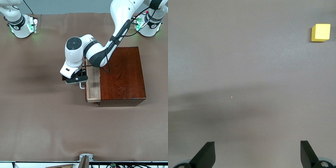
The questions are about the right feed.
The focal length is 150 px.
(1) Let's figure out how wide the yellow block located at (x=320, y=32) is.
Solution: 64 mm
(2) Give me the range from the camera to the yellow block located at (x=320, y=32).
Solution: 488 mm
